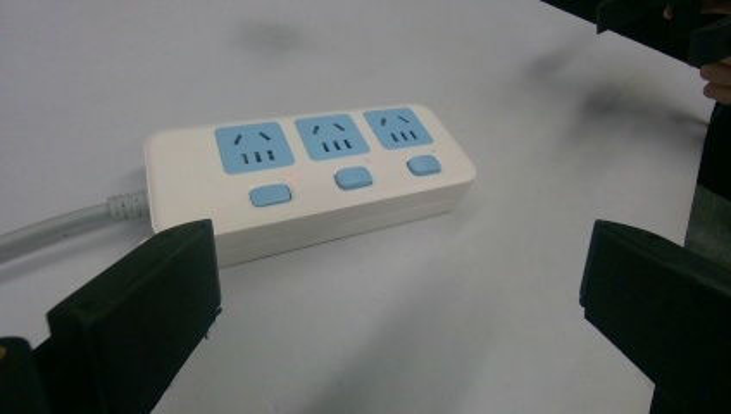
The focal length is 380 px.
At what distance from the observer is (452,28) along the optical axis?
0.394m

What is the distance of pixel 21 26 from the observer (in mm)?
267

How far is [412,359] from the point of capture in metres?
0.167

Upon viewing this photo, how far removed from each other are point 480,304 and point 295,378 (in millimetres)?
97

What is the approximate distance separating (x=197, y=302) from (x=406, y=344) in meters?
0.114

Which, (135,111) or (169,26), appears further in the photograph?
(169,26)

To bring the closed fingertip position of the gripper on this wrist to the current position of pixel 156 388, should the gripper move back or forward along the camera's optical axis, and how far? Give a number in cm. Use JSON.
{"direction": "back", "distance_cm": 4.6}

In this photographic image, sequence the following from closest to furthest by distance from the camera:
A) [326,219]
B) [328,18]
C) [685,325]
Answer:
1. [685,325]
2. [326,219]
3. [328,18]

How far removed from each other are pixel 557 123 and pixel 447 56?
0.388 ft

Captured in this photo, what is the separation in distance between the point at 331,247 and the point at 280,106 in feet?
0.400

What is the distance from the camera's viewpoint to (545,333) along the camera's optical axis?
18.8 centimetres

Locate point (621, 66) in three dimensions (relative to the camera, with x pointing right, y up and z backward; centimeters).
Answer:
(28.6, 15.7, -41.4)

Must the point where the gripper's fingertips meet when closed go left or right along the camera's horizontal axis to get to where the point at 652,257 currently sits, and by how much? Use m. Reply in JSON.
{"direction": "right", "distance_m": 0.040}

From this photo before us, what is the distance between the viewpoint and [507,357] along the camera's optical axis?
176 millimetres

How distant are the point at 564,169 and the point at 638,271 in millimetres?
235

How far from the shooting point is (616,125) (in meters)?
0.332

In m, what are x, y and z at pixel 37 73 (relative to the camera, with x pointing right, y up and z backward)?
(-0.212, 0.087, -0.240)

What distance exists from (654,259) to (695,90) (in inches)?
19.16

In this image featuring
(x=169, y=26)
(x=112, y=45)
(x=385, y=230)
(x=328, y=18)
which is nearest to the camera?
(x=385, y=230)

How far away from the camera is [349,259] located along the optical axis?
0.194m

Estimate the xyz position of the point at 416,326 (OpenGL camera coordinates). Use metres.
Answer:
(0.024, -0.057, -0.177)

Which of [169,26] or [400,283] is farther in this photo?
[169,26]

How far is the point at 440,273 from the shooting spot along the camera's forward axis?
0.653ft

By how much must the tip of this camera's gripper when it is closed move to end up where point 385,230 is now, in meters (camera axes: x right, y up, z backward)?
(0.001, -0.005, -0.097)

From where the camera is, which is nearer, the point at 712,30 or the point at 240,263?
the point at 240,263

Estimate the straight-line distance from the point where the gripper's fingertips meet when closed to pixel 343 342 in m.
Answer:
0.077

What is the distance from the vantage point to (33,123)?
214 millimetres
